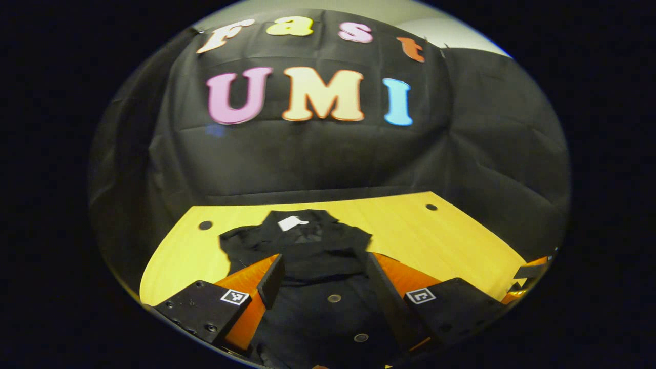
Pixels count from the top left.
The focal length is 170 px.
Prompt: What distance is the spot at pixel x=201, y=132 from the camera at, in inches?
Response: 20.0 inches.

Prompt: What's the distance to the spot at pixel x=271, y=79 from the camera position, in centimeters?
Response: 50.2 centimeters.

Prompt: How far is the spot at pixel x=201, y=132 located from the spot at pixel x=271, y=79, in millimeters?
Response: 395 millimeters.

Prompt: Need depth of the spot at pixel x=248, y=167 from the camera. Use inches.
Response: 24.0 inches.

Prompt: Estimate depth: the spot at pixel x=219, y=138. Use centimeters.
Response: 54.1 centimeters.

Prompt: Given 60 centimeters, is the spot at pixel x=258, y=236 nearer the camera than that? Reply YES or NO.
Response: YES.

